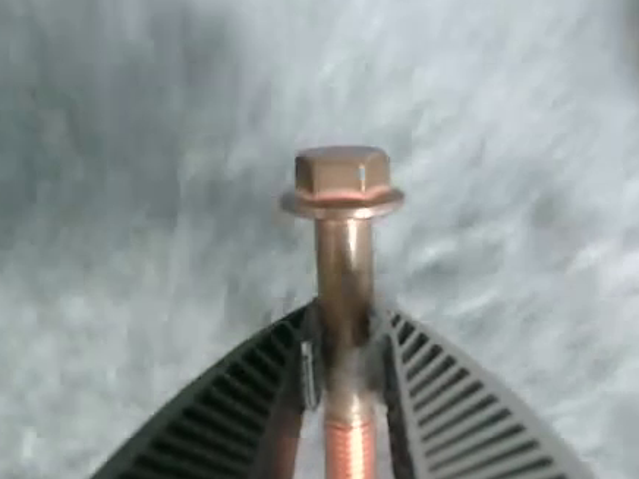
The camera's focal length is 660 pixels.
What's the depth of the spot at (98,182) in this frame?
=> Approx. 14.3 centimetres.
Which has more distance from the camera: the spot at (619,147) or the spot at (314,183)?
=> The spot at (619,147).
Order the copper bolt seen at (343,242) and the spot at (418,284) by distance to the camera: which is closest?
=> The copper bolt seen at (343,242).
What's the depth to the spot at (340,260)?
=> Approx. 11.1 centimetres.
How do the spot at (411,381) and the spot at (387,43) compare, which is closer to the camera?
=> The spot at (411,381).
